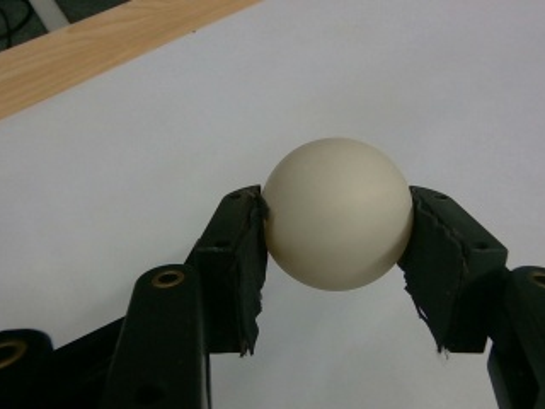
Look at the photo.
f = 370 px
Query: Teleop here, how wide is the smooth off-white ball so I can set the jaws?
[A] 9 mm
[B] 67 mm
[C] 18 mm
[D] 35 mm
Result: [D] 35 mm
